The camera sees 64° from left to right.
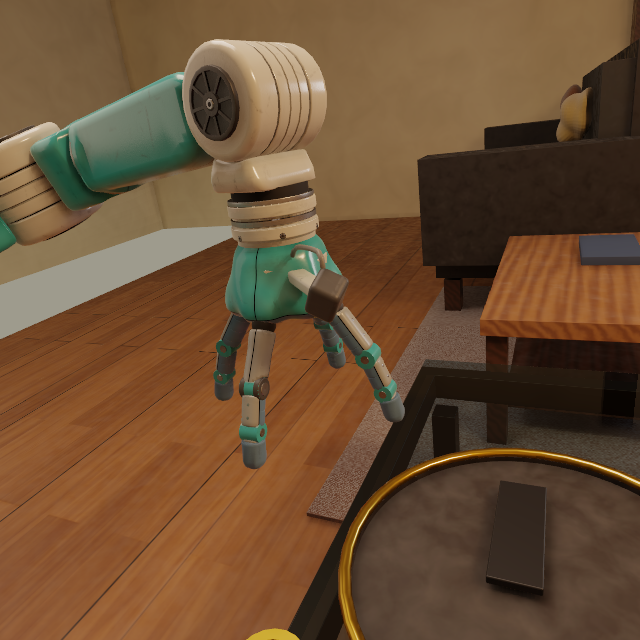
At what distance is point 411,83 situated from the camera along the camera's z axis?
4.66 metres

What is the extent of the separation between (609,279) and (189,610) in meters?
1.46

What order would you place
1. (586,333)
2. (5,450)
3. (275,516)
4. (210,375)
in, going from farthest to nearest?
(210,375)
(5,450)
(275,516)
(586,333)

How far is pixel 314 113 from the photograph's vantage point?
12.56 inches

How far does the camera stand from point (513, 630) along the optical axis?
52.8 cm

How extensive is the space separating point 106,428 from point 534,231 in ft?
6.22

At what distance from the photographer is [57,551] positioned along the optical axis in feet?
4.47

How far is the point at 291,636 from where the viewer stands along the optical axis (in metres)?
0.54

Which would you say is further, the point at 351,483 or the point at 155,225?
the point at 155,225

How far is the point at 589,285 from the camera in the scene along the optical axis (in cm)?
151.0

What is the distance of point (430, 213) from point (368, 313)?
2.234 ft

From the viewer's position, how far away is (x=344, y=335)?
0.35 m

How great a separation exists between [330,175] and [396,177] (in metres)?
0.71

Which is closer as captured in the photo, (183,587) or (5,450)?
(183,587)

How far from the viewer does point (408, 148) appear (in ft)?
16.03

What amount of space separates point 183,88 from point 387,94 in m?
4.94

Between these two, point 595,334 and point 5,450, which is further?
point 5,450

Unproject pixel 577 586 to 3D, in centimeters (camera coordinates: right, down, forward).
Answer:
(28.7, 29.7, 56.6)

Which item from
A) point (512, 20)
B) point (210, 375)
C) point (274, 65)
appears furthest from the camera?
point (512, 20)

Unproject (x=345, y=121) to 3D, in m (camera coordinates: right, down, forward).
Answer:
(0.252, -1.965, 5.028)

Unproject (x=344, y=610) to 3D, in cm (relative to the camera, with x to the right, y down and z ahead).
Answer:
(2.7, 31.9, 55.8)

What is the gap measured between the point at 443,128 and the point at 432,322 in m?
2.92

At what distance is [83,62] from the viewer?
17.338 feet
